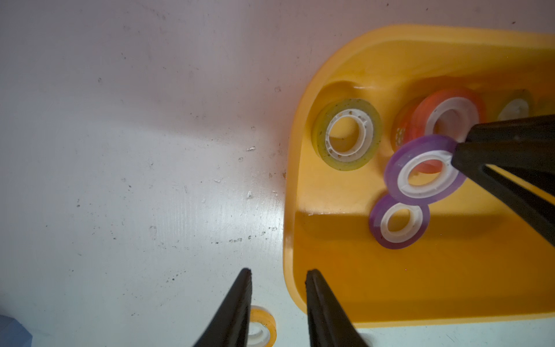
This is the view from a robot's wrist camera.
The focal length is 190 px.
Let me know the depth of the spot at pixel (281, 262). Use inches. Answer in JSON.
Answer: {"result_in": 7.5}
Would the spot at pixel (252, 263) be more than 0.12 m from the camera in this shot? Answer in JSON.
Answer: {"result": true}
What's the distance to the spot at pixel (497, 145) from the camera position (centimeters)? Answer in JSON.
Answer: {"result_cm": 11.2}
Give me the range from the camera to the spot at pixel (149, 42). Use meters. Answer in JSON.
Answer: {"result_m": 0.132}
